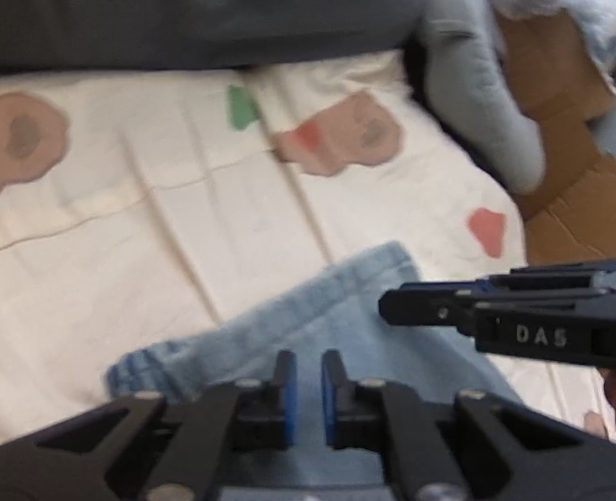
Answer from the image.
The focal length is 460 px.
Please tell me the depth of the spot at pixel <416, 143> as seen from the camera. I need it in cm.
43.2 centimeters.
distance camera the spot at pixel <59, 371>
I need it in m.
0.172 meters.
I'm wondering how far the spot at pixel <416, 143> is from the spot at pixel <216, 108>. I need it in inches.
7.7 inches.
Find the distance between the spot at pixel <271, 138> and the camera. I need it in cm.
36.8 centimeters.
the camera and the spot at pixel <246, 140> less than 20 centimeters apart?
No.
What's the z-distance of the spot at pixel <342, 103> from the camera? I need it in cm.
41.4 centimeters.
